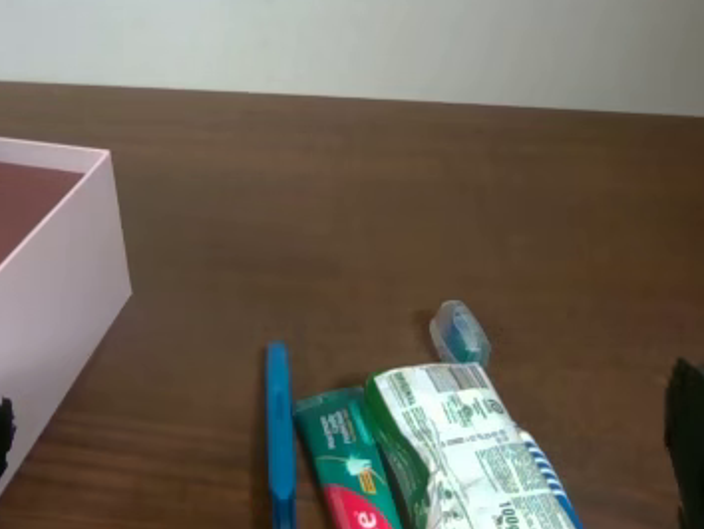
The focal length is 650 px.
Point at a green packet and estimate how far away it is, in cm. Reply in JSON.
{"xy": [478, 482], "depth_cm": 23.5}
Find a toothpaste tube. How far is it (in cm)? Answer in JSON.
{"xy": [337, 438], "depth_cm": 27.2}
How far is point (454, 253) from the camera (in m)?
0.412
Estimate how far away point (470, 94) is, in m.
0.612
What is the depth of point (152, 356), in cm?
32.8
